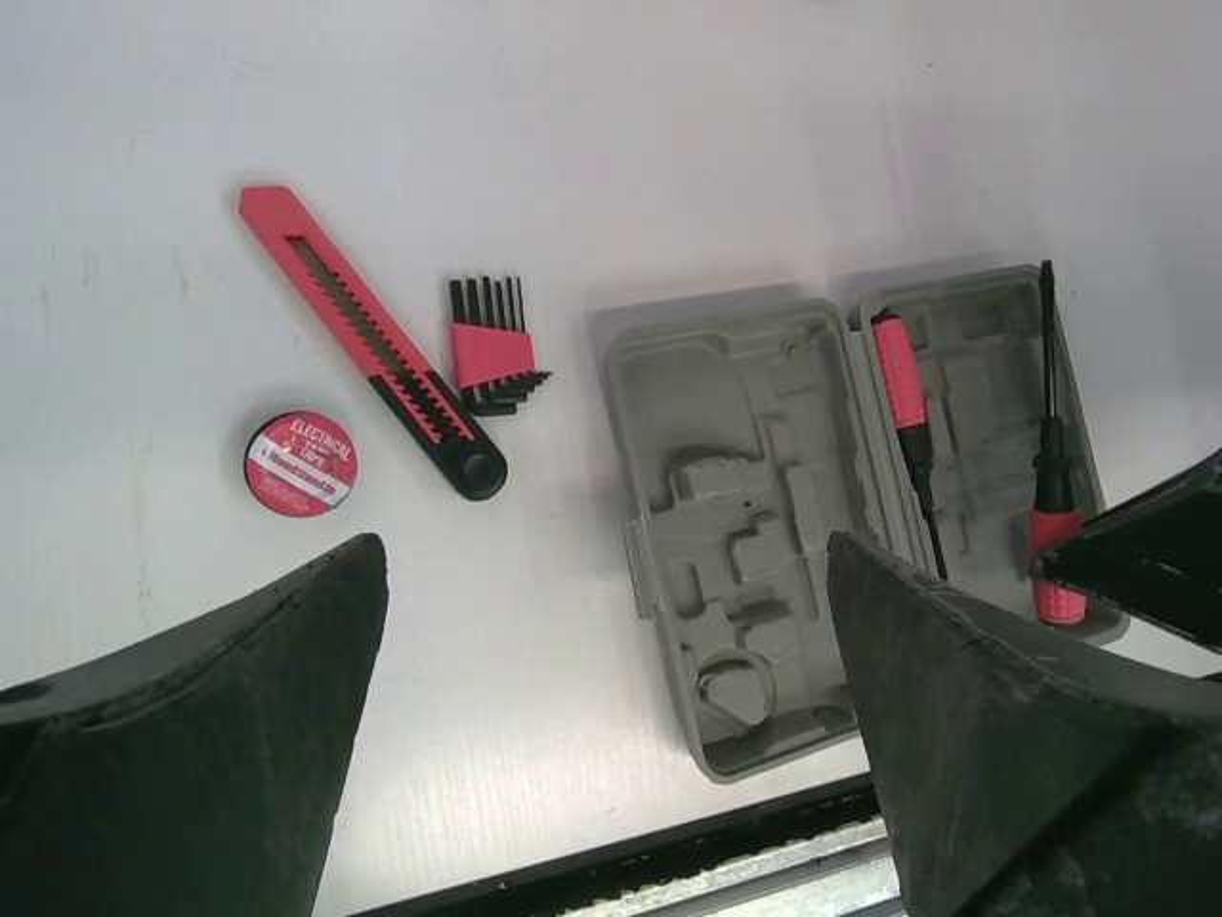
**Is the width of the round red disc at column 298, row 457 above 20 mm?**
Yes.

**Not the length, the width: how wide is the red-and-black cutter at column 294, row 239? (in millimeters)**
23 mm wide.

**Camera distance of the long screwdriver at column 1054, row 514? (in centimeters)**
Depth: 33.2 cm.

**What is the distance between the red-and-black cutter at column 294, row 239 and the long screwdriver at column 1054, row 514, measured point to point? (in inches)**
Around 13.8 in, point to point.

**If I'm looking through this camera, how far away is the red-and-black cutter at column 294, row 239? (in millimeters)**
It's roughly 306 mm from the lens.

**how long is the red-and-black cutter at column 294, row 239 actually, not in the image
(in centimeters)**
Looks like 16.0 cm.

